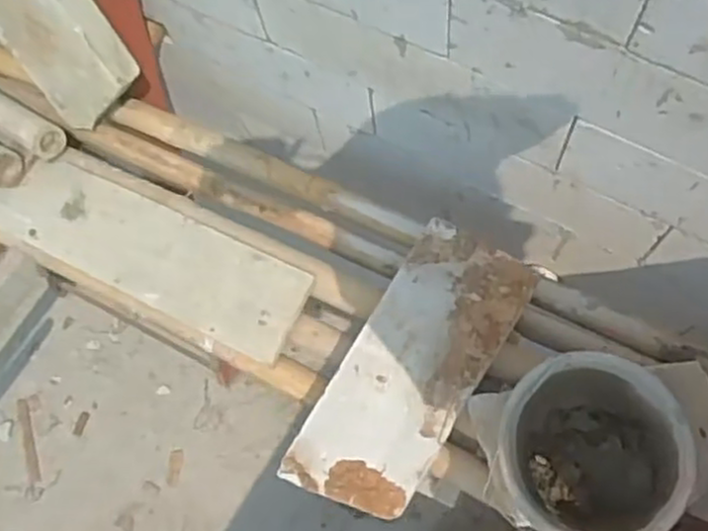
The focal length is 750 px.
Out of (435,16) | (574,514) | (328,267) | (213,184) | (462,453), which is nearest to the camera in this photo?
(574,514)

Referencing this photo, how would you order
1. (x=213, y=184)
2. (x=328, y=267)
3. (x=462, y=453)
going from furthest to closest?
(x=213, y=184)
(x=328, y=267)
(x=462, y=453)

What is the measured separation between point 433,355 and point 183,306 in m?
0.496

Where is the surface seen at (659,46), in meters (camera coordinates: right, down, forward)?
(0.383, -0.274, 0.914)

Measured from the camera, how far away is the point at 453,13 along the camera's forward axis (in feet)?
3.557

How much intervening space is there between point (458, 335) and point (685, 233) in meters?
0.462

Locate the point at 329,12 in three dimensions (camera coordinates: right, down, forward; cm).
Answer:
(-4.1, -43.5, 127.8)

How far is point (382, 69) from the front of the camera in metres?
1.355

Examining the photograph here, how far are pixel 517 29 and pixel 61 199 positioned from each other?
3.240ft

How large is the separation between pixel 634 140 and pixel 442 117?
0.379 metres

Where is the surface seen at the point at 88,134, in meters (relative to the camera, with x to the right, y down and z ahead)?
(-0.573, -0.283, 1.641)

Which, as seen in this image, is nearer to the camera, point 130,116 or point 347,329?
point 347,329

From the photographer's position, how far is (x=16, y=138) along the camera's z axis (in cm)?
154.3

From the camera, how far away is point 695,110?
3.227 feet

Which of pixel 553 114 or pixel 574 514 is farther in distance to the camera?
pixel 553 114

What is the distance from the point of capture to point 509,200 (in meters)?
1.554

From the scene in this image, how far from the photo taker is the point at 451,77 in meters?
1.246

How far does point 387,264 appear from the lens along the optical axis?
1467 mm

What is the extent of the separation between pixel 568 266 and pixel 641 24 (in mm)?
871

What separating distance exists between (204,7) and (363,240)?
1.871 ft

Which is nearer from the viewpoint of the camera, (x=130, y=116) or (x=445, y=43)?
(x=445, y=43)

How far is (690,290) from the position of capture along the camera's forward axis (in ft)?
4.825

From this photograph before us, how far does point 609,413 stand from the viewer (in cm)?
109.6
